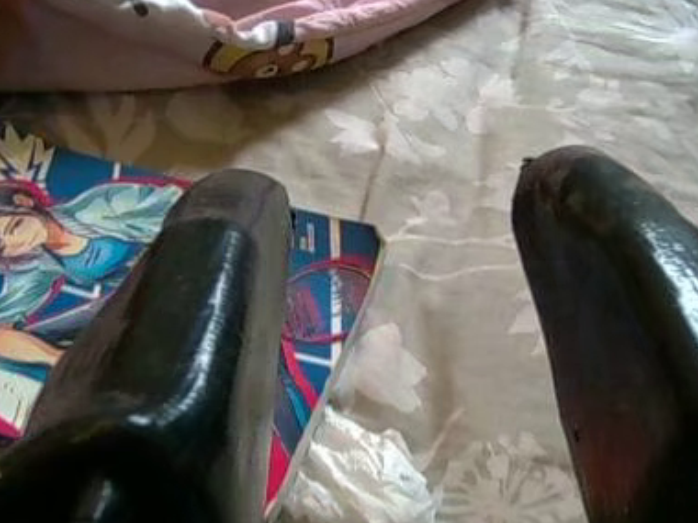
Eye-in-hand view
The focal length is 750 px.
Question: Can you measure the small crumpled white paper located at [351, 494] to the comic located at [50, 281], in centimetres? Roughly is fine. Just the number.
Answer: 16

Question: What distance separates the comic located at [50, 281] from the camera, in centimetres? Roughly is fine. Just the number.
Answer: 33

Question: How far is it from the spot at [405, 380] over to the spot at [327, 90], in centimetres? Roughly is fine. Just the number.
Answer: 19

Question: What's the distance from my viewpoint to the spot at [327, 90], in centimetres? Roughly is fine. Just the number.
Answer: 43

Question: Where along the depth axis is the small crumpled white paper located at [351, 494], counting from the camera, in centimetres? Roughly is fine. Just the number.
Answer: 27

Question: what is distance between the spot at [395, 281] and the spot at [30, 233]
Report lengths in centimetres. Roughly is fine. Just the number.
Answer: 17

